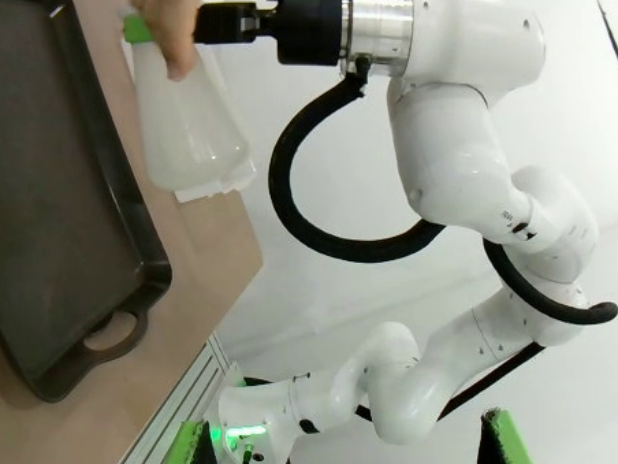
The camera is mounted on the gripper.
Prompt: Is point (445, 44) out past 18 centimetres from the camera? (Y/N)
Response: Y.

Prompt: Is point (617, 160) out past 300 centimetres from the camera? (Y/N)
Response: N.

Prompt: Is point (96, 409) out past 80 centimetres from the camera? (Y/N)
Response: N.

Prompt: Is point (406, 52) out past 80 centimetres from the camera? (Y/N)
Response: N.

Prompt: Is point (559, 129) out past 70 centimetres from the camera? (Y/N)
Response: Y.

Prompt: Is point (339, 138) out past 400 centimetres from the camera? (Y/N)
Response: N.

